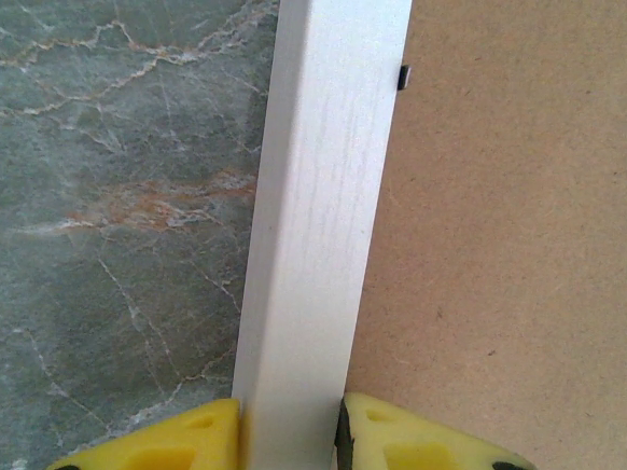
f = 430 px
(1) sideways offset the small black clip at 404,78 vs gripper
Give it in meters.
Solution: 0.020 right
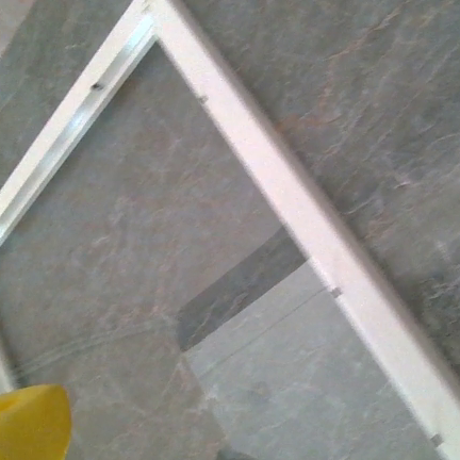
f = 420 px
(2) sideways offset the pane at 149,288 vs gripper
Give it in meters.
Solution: 0.094 left
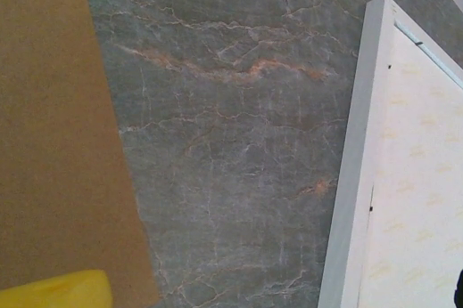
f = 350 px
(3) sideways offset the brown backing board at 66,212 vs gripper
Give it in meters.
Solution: 0.114 left
